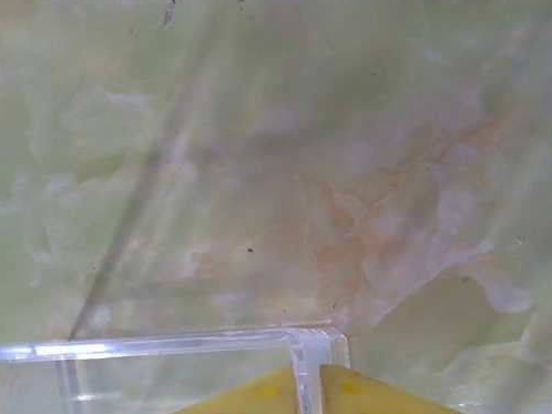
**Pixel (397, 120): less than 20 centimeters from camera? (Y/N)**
Y

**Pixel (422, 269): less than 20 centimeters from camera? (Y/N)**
Y

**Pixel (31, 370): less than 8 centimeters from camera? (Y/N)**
N

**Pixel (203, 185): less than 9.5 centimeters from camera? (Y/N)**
N

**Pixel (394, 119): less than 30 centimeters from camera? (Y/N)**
Y

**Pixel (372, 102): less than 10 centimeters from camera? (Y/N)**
N

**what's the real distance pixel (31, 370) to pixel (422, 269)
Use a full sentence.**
Pixel (31, 370) and pixel (422, 269) are 15.1 centimeters apart.

